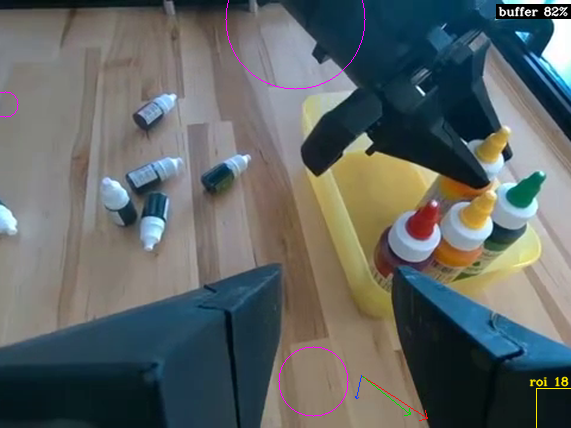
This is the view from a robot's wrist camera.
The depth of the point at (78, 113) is 0.39 meters.
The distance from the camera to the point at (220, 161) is 0.36 meters.
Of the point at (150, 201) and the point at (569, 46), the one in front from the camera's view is the point at (150, 201).
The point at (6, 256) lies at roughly 0.30 meters from the camera.
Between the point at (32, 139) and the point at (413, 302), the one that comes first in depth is the point at (413, 302).
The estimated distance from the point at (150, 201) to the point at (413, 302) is 0.27 meters.
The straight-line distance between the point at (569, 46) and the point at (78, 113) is 2.62 meters.
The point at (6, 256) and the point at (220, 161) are 0.18 meters apart.
